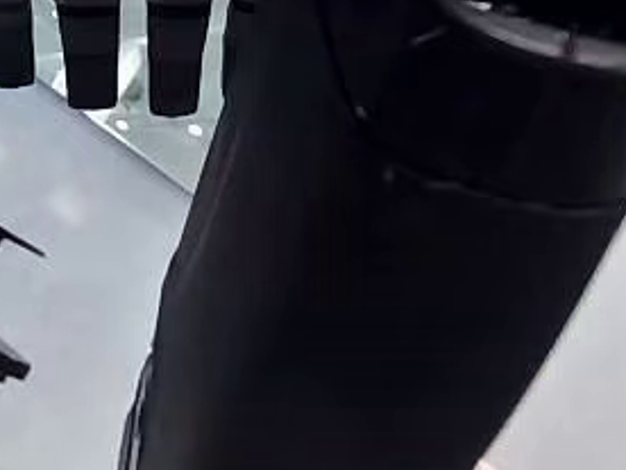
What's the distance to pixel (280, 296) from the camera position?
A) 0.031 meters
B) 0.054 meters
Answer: B
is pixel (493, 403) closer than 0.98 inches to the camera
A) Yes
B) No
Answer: B
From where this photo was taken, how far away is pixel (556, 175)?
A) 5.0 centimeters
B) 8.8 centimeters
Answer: A
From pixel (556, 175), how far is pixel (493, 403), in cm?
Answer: 2.0 centimeters.
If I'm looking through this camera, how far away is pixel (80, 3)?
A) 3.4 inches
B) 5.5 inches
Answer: B
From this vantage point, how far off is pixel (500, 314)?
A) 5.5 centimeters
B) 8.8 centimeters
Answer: A
